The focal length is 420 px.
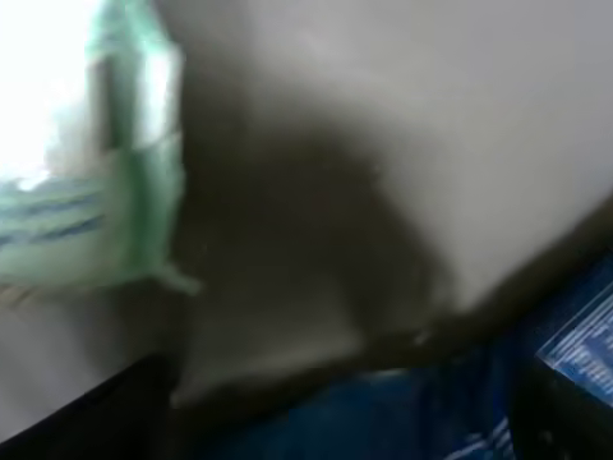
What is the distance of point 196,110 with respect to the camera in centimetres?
8.3

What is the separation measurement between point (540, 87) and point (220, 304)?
9.4 centimetres

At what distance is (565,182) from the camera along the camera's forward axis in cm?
10.9

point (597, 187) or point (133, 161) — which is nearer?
point (133, 161)

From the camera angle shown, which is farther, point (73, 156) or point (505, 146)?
point (505, 146)

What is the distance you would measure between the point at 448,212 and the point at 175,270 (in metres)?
0.068

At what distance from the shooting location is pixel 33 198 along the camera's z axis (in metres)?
0.076

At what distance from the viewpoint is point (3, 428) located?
0.328 feet

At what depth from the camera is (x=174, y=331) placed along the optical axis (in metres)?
0.101

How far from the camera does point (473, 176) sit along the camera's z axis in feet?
0.335

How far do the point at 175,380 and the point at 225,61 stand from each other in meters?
0.076

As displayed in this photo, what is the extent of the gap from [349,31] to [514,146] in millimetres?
51

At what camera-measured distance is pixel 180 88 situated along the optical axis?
81 mm

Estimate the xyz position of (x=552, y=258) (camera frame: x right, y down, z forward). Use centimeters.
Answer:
(7.3, 0.9, 11.8)

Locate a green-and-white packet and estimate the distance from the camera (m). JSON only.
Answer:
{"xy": [50, 192], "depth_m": 0.076}

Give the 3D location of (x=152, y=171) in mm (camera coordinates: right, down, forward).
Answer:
(-29, -11, 80)

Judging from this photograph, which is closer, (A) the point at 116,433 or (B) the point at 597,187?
(A) the point at 116,433

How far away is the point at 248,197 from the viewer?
0.302ft
